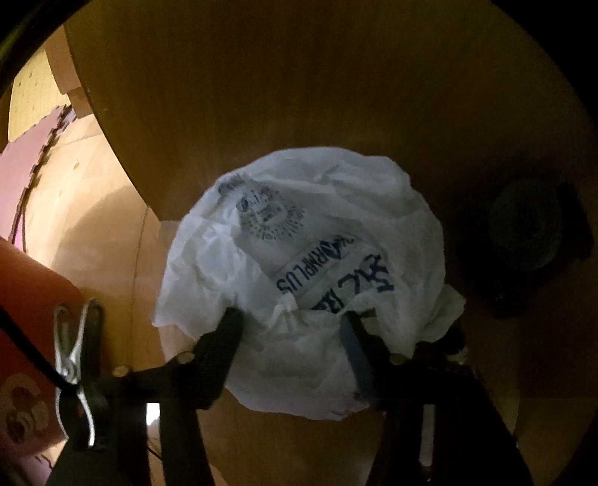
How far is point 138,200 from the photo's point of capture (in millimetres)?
246

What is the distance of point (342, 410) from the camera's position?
0.093m

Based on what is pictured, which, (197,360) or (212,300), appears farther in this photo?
(212,300)

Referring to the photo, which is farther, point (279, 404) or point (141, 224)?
point (141, 224)

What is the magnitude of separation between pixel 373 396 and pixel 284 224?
92 millimetres

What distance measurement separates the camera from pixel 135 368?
18.3 cm

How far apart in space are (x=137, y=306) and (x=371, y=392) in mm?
247

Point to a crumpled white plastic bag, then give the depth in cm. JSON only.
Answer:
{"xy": [310, 262], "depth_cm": 11.4}

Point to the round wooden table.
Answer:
[299,94]

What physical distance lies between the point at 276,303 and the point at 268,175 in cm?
6.9

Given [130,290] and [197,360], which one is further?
[130,290]

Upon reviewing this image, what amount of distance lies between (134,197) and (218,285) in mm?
237

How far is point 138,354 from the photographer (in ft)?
0.620

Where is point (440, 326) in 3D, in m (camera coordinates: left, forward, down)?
(-0.095, 0.111, 0.049)

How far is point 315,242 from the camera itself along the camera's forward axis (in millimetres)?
118

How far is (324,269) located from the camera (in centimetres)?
11.3

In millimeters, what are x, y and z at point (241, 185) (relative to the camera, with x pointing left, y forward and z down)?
(26, 122, -36)

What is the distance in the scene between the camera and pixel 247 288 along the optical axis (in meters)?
0.107

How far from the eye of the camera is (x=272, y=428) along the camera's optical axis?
0.183 meters
